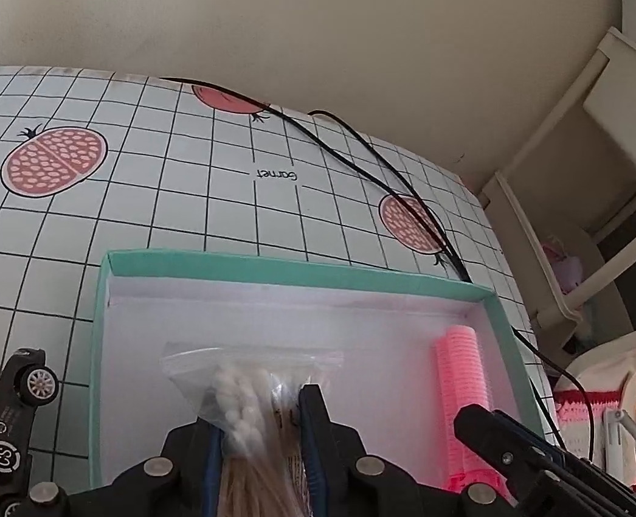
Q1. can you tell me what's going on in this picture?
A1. a black robot gripper is at a bag of cotton swabs over a shallow box with a teal rim, which also holds a pink ridged item, on a table with a fruit-print grid cover.

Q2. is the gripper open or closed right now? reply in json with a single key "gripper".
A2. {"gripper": "open"}

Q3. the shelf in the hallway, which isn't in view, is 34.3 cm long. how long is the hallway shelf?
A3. 34.3 cm

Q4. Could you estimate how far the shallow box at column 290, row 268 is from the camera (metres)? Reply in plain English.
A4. The distance from the camera to the shallow box at column 290, row 268 is 0.16 m.

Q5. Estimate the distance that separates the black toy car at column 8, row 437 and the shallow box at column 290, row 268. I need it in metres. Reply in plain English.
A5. A straight line from the black toy car at column 8, row 437 to the shallow box at column 290, row 268 would be 0.13 m long.

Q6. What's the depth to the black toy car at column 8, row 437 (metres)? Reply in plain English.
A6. The camera sees the black toy car at column 8, row 437 at a depth of 0.07 m.

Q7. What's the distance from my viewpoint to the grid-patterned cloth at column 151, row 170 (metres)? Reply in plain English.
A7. The grid-patterned cloth at column 151, row 170 is at a depth of 0.20 m.

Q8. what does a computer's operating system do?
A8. it manages the computer's hardware and lets other programs run on it.

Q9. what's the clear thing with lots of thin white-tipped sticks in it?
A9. it's a clear plastic bag of cotton swabs.

